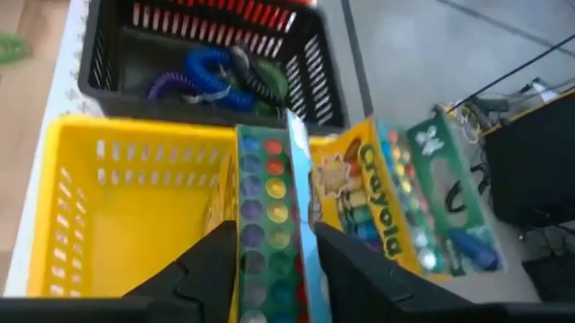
Suppose a robot must pull the yellow basket located at column 120, row 212, not push it, so it ends up further off-centre in the image. Which side of the yellow basket located at column 120, row 212 should the gripper hold, left or right?
=> Left
For someone standing in front of the camera and facing it, is the yellow basket located at column 120, row 212 to their right or left?
=> Right
